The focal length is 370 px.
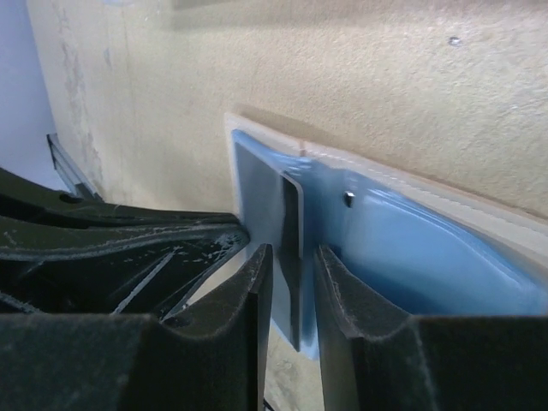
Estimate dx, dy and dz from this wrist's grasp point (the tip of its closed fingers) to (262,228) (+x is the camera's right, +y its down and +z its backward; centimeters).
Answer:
(-1.3, -0.7, -2.7)

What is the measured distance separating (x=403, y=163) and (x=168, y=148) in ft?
0.62

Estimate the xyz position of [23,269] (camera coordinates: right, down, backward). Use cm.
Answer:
(-9.5, 2.4, -14.5)

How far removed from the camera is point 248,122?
17.5 cm

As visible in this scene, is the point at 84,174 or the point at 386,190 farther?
the point at 84,174

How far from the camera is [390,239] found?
0.402 ft

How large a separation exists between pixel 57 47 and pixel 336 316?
50.8 cm

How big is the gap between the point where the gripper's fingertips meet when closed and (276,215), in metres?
0.02

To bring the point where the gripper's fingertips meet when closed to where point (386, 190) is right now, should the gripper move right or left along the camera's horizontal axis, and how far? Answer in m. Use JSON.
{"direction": "right", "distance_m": 0.029}

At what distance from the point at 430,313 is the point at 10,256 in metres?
0.15

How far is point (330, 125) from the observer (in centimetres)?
13.4

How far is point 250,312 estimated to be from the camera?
8.3 cm

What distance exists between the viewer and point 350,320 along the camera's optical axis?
2.81 inches

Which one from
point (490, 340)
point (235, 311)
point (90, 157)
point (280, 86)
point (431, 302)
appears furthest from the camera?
point (90, 157)

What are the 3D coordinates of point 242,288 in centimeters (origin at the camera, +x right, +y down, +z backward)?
(-0.8, 2.1, -9.5)

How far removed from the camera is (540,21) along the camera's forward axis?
3.01 inches

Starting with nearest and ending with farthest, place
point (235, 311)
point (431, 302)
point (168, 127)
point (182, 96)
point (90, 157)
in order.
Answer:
point (235, 311), point (431, 302), point (182, 96), point (168, 127), point (90, 157)

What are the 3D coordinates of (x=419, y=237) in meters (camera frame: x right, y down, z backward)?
(0.046, 0.010, -0.113)

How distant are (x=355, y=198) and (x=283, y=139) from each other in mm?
44

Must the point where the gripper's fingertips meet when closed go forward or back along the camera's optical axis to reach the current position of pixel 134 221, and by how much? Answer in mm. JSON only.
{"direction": "forward", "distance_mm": 21}

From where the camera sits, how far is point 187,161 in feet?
0.79

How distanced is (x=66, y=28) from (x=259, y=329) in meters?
0.43

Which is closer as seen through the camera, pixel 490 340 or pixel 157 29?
pixel 490 340

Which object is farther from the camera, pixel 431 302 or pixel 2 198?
pixel 2 198

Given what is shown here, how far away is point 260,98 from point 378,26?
0.07 meters

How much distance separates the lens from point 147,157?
0.30m

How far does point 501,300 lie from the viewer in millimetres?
97
